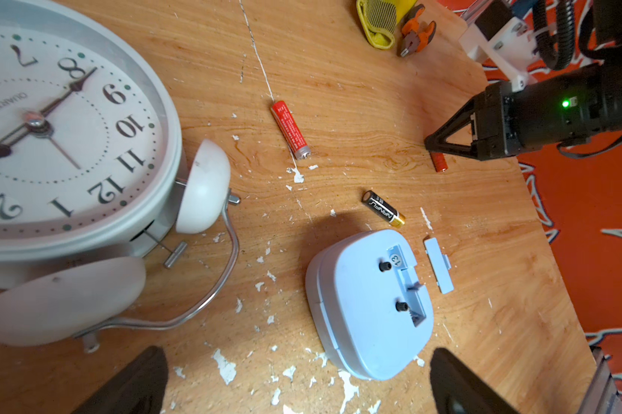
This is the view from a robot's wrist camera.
Rotate the picture 90 degrees clockwise. Does the white clock end up below or above the red battery at x=281, y=113?
above
After turning the printed photo 180 degrees, which side of the black-and-gold battery at x=371, y=199 is the white clock on, left or right?
right
If this scene were split into depth-ordered layers for compositing, would the layer for the white clock sit above the layer for the black-and-gold battery at x=371, y=199?
yes
Making a collage where they overlap and the real depth order is kept, which of the red battery at x=281, y=113 or the white clock goes behind?
the red battery
